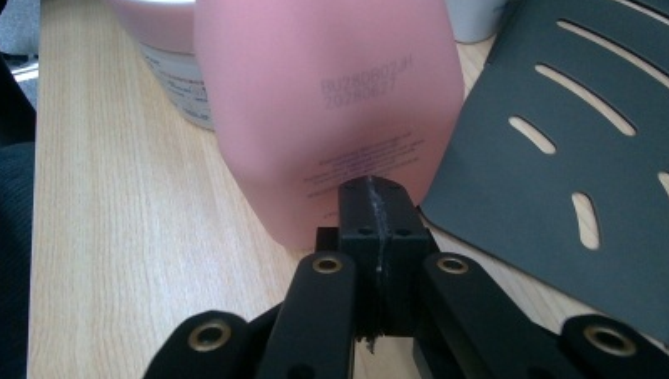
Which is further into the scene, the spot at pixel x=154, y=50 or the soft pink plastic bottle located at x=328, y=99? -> The spot at pixel x=154, y=50
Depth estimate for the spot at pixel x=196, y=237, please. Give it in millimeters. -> About 153 mm
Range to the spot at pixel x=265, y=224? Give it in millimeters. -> About 122 mm
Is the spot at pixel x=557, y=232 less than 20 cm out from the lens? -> Yes
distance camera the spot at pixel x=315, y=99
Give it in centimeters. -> About 9.9 cm
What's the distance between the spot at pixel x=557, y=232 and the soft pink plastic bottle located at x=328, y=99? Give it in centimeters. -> About 11.2 cm
